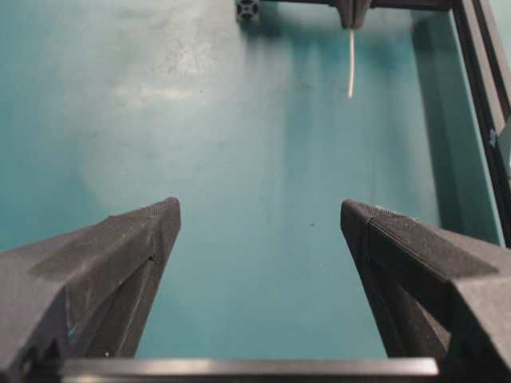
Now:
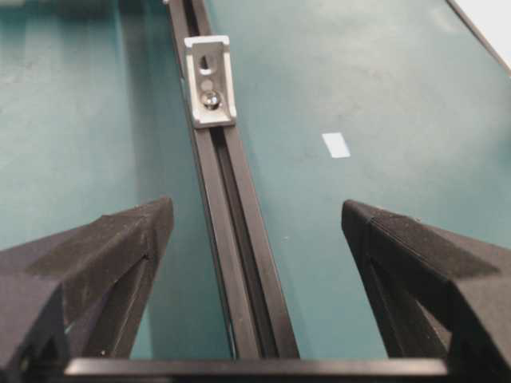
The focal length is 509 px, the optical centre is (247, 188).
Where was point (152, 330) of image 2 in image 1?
hidden
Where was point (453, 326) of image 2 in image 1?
on the gripper
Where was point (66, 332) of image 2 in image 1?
on the gripper
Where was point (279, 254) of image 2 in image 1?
out of view
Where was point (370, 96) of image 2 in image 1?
out of view
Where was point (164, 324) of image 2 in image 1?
hidden
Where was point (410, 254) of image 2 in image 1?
on the gripper
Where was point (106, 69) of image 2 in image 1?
[406, 100]
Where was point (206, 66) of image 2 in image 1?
out of view
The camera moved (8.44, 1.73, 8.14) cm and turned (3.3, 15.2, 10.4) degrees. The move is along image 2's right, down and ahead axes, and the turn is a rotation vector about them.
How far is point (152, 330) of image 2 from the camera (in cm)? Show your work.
In image 1: hidden, so can't triangulate
Depth ≈ 19.6 cm
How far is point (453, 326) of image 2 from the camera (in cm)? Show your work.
In image 1: it moves with the camera, so can't triangulate
Depth ≈ 9.4 cm
